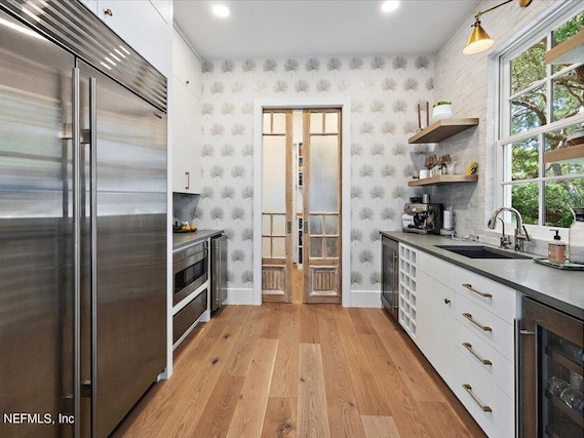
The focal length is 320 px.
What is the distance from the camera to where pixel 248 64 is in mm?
3689

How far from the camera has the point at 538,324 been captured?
1.18 meters

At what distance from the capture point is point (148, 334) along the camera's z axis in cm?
175

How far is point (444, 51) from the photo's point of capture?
3.34 metres

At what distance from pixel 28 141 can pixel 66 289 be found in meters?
0.53

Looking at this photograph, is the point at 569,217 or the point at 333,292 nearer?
the point at 569,217

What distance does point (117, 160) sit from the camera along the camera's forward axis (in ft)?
4.74

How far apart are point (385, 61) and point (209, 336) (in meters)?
3.46

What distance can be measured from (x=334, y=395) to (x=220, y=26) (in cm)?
327

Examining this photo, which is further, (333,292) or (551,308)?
(333,292)

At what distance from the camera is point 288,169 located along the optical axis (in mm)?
3744

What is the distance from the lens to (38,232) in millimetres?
1017

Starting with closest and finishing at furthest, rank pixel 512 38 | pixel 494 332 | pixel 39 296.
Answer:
pixel 39 296
pixel 494 332
pixel 512 38

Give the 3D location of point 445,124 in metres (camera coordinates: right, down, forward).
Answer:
(1.33, -0.82, 2.75)

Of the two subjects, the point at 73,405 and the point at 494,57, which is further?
the point at 494,57

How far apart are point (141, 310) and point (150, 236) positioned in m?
0.39

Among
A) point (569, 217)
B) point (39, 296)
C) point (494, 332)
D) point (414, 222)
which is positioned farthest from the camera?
point (414, 222)

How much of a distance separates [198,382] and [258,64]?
3.30 metres

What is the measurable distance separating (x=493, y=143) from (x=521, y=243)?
931 mm

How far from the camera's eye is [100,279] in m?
1.34

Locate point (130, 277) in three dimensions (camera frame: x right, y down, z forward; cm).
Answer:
(-80, 29, 157)

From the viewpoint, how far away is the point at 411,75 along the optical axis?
361cm

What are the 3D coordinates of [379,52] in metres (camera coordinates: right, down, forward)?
(0.98, -1.87, 3.56)
